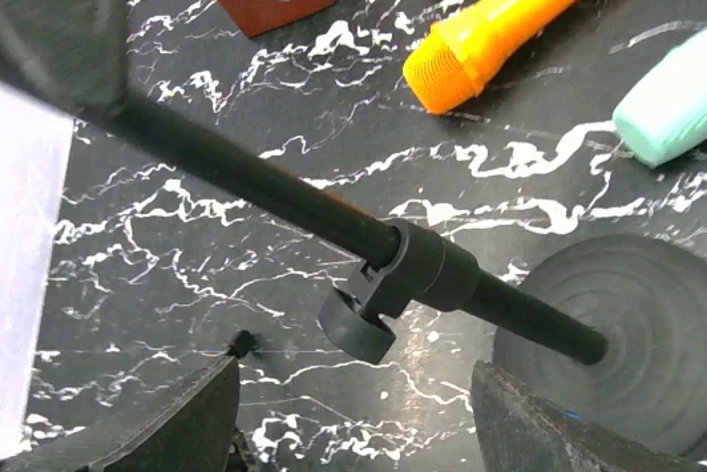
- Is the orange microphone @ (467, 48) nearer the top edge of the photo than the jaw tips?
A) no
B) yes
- B
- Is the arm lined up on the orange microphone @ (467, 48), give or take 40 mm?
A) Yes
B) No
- B
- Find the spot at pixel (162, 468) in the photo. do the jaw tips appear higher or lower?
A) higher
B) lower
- A
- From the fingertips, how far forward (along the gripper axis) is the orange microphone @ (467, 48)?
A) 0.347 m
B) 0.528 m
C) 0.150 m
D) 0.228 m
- D
